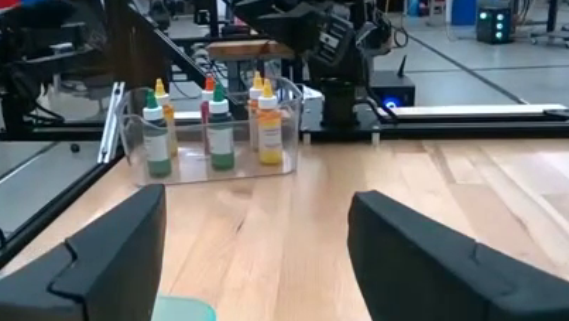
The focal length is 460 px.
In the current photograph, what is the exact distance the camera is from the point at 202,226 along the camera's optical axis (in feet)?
1.686

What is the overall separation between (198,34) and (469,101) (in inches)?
95.84

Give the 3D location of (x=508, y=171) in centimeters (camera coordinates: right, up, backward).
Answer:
(28.2, -1.2, -63.2)

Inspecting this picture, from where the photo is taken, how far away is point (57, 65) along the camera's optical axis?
803mm

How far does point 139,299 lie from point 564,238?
0.499 meters

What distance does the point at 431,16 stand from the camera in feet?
18.535

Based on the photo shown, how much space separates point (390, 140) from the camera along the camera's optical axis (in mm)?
754

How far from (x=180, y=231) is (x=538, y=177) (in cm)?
44.1

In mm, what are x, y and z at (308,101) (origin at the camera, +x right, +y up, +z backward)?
(43, 115, -887)

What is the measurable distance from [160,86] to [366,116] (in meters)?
0.348

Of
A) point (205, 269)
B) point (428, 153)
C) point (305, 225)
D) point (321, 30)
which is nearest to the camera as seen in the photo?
point (205, 269)

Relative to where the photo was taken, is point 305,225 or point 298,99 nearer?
point 305,225

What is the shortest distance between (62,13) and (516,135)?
80.2cm

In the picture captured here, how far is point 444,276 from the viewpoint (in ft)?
0.240

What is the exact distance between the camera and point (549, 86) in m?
4.045

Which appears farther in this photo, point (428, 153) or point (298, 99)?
point (428, 153)

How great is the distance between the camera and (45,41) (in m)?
0.791

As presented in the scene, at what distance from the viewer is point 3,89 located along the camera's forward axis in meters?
0.785

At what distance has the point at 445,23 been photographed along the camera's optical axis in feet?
18.768

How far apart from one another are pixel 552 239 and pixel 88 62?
0.750 m

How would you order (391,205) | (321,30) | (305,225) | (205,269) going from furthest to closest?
(321,30) → (305,225) → (205,269) → (391,205)

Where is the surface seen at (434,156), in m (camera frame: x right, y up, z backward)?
(0.210, 0.008, -0.692)

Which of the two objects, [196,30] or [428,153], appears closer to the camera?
[428,153]
